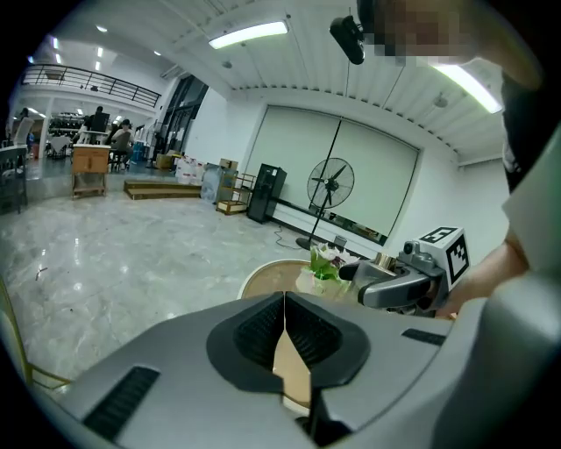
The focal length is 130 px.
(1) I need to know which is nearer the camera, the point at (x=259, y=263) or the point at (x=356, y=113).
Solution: The nearer one is the point at (x=259, y=263).
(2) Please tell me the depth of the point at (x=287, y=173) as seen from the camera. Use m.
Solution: I'd estimate 2.53 metres.
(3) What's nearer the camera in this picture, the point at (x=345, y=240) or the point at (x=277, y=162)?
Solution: The nearer one is the point at (x=345, y=240).
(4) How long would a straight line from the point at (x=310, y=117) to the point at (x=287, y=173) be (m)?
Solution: About 1.41 metres.
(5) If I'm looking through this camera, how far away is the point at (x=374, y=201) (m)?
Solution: 2.34 metres from the camera.
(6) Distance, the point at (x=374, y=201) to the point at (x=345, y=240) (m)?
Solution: ~1.02 metres
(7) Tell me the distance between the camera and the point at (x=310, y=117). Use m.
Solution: It's 2.39 metres away.
